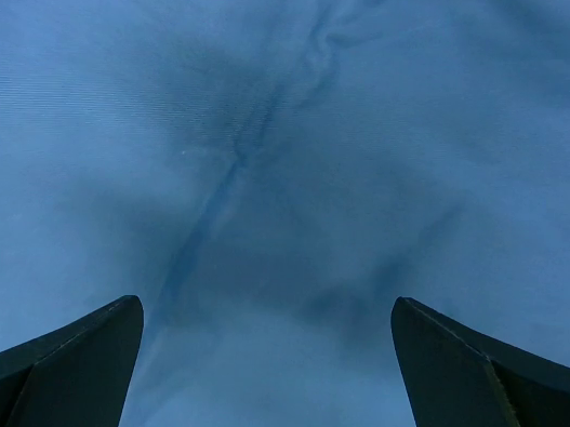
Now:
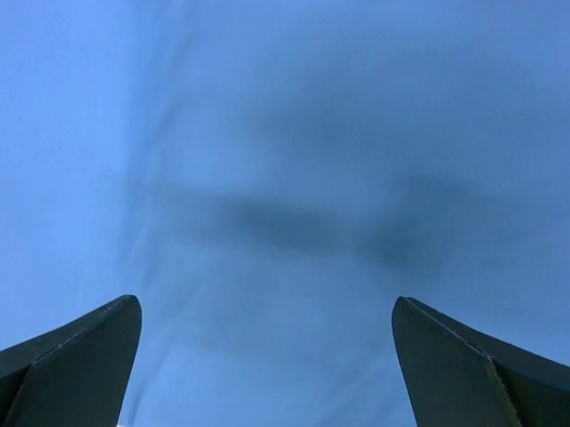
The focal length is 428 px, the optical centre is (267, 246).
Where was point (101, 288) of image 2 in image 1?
hidden
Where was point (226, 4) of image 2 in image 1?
[402, 94]
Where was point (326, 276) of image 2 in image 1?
[373, 385]
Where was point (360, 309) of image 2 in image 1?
[390, 421]
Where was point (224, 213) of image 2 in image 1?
[298, 303]
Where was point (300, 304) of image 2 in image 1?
[334, 404]
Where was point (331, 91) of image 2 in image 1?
[464, 218]
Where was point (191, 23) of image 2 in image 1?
[355, 99]
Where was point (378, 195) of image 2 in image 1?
hidden
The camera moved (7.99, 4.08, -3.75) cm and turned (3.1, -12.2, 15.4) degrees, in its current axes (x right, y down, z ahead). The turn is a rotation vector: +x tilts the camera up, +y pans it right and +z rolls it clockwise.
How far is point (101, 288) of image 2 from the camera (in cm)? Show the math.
In image 1: hidden, so can't triangulate
Depth ≈ 23.1 cm
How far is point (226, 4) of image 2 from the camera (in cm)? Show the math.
In image 1: (402, 94)
Lens distortion: small
Corrected for the turn = (402, 94) rotated by (-3.1, 12.2, -15.4) degrees = (459, 63)
Parallax in x = 459 − 226 = 233 px
Pixels from centre = 459 − 267 = 192 px
Depth = (focal length × move right − pixels from centre × move ahead) ÷ parallax = (428 × 7.99 − 192 × (-3.75)) ÷ 233 = (3419.72 − (-720)) ÷ 233 = 4139.72 ÷ 233 = 17.8 cm
